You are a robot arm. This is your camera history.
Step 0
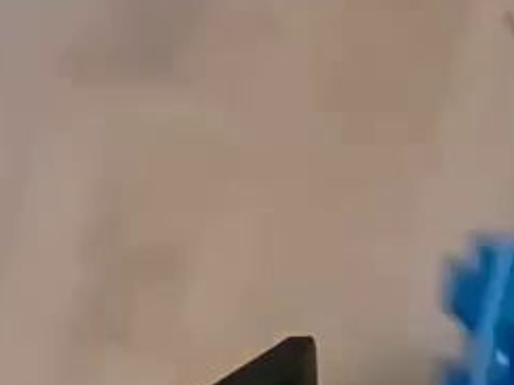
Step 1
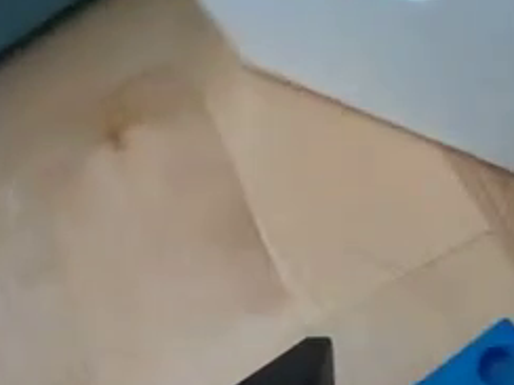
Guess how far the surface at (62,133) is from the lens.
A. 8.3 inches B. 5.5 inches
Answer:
A
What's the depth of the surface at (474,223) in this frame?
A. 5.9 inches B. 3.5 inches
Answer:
A
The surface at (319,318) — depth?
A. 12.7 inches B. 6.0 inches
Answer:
B
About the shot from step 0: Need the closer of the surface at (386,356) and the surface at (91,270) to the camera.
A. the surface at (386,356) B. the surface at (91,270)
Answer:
A
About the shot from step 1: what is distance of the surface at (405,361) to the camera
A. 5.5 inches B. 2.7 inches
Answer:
A
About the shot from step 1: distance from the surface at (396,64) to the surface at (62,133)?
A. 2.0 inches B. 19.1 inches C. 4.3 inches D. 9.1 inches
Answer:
C
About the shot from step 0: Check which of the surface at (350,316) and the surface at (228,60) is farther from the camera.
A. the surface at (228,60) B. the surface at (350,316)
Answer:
A
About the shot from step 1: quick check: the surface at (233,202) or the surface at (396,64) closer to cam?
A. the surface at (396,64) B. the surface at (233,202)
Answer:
A
